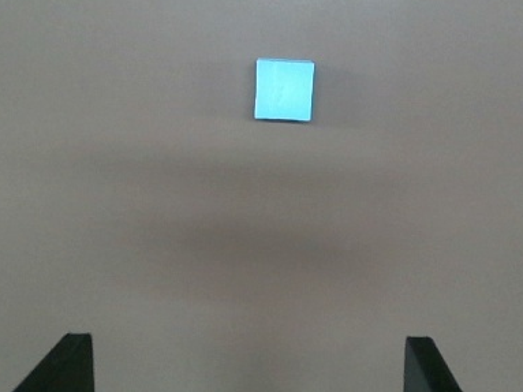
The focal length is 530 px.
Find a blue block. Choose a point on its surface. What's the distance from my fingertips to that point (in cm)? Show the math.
Where the fingertips would meet: pixel (251, 346), depth: about 16.4 cm
Blue block: pixel (284, 79), depth: about 55.5 cm
Ahead = object depth - fingertip depth = 55.5 - 16.4 = 39.1 cm
Right of the fingertips: about 1.1 cm
Down from the fingertips: about -13.2 cm
Distance = sqrt(ahead^2 + right^2 + down^2) = sqrt(39.1^2 + 1.1^2 + (-13.2)^2) = 41.3 cm
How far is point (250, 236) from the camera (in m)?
0.644
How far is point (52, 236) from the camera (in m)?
0.640
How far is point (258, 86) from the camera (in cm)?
55.6
